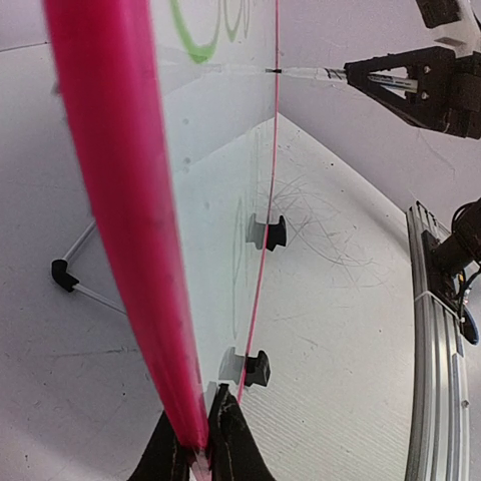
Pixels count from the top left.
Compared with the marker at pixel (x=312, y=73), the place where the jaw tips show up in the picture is lower.
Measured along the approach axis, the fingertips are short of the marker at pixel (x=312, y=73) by 21.6cm.
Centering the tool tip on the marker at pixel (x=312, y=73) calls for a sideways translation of 8.6cm right.
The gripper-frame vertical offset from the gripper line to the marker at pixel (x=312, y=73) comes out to 9.9cm up.
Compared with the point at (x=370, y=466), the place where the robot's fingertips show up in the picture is higher.
